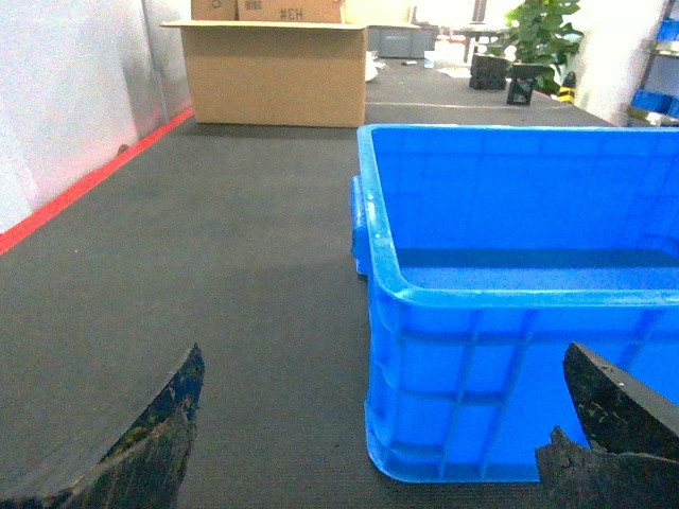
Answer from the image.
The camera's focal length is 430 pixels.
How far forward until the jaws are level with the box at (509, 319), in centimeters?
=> Something like 10.1 cm.
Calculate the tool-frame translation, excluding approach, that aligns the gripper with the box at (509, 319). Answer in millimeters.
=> It's 75 mm to the right and 67 mm down in the gripper's frame.
